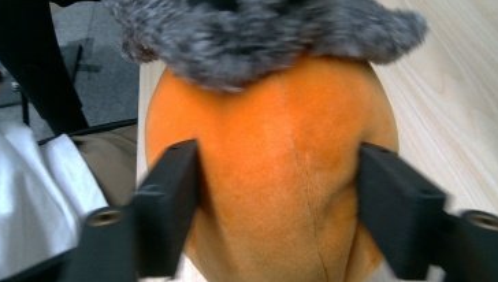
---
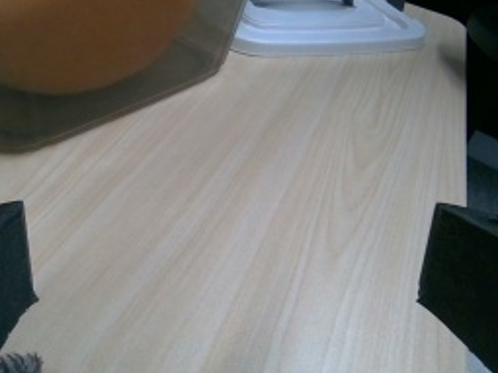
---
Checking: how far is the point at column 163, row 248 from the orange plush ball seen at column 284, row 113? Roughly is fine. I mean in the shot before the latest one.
I'd say 53 mm.
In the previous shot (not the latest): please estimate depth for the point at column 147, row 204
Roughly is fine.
Roughly 66 mm from the viewpoint.
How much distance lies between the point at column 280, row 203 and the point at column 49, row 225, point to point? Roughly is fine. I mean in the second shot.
The distance is about 125 mm.
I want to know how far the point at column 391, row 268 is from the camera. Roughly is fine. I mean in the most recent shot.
233 mm or so.
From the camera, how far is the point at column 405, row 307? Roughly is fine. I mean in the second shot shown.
Its depth is about 218 mm.
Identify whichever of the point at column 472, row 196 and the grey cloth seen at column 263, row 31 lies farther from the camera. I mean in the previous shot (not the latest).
Probably the point at column 472, row 196.
